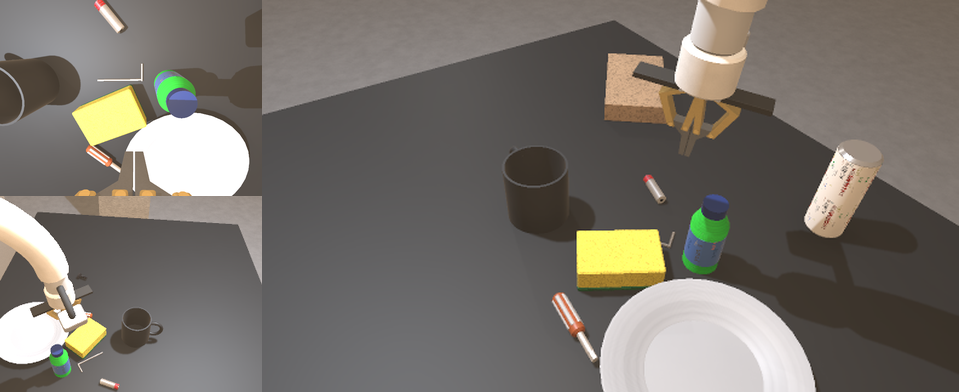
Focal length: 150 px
<question>Range to the bottle at pixel column 175, row 94?</question>
<answer>Estimated at 15.4 centimetres.</answer>
<question>Can you tell how far the screwdriver at pixel column 102, row 157 is from the camera?</question>
<answer>It's 29.1 centimetres away.</answer>
<question>Could you check if the sponge at pixel column 111, row 116 is closer to the camera than 11 centimetres? Answer yes or no.</question>
<answer>no</answer>
<question>What's the distance to the hex key at pixel column 126, row 79 from the camera position?</question>
<answer>About 25.5 centimetres.</answer>
<question>How far away from the viewer does the spot at column 56, row 194 sit?</question>
<answer>35.3 centimetres, roughly.</answer>
<question>What margin of depth does the plate at pixel column 193, row 155 have over the mug at pixel column 30, row 85?</question>
<answer>By about 8.4 centimetres.</answer>
